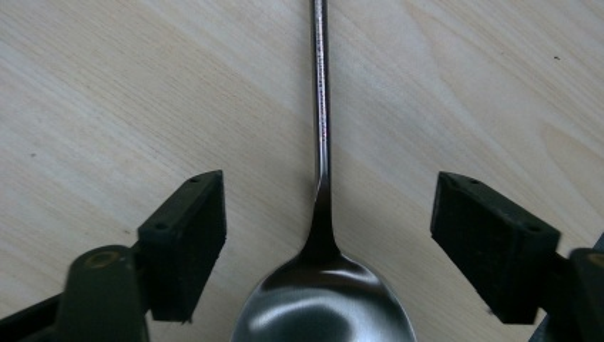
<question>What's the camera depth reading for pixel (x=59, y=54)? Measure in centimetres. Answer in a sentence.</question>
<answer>Its depth is about 13.0 cm.</answer>
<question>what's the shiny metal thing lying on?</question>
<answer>a light wood-grain surface</answer>
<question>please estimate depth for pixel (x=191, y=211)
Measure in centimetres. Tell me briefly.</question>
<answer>About 7.4 cm.</answer>
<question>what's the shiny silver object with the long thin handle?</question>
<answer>a metal spoon or ladle</answer>
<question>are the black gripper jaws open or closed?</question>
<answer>open</answer>
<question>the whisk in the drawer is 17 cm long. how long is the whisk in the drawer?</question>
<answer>the whisk is 17 cm long.</answer>
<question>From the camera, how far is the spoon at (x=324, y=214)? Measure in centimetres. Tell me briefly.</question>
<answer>Depth: 11.9 cm.</answer>
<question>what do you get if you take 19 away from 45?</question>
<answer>45 minus 19 is 26.</answer>
